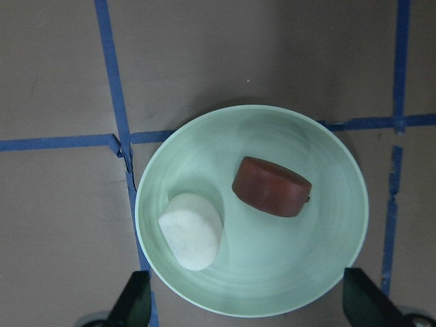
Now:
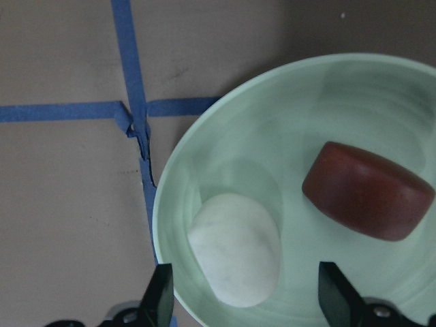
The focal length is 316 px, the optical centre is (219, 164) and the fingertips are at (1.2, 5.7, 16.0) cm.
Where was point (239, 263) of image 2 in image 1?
[192, 236]
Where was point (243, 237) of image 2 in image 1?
[193, 218]
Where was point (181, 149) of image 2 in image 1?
[152, 163]
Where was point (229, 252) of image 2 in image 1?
[185, 229]
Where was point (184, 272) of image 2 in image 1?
[157, 249]
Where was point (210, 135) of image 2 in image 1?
[171, 154]
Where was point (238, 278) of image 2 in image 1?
[191, 247]
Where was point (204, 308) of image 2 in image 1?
[171, 273]
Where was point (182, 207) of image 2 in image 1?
[155, 204]
